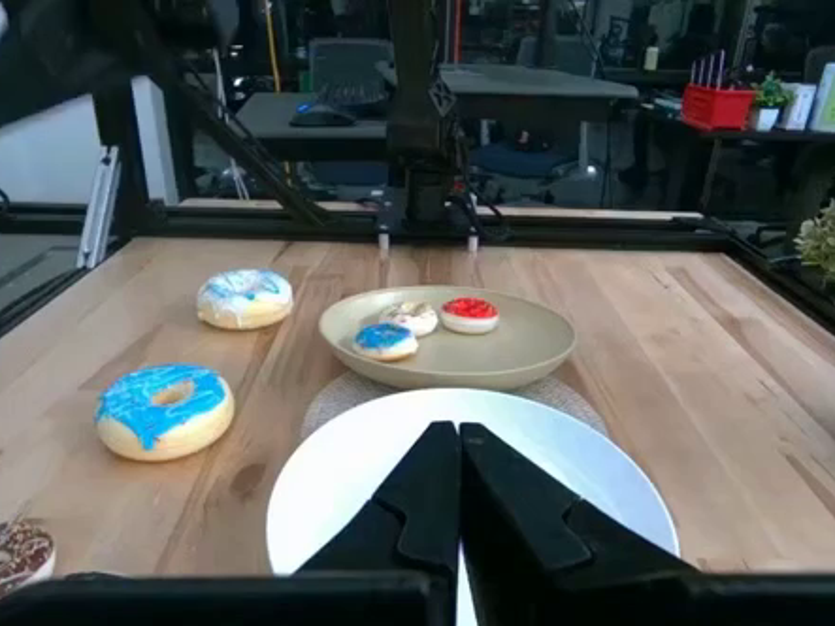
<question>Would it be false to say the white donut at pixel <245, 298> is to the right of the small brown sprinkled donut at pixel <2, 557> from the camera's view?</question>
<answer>no</answer>
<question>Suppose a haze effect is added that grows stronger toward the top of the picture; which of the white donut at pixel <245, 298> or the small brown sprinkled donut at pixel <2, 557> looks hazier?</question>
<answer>the white donut</answer>
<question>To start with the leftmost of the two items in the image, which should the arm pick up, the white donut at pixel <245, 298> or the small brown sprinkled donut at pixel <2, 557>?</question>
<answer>the small brown sprinkled donut</answer>
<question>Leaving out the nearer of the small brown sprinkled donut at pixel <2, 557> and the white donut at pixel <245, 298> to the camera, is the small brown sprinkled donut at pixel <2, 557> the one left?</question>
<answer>no</answer>
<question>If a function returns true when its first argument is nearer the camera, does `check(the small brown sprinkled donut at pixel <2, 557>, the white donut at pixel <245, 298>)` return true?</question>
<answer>yes</answer>
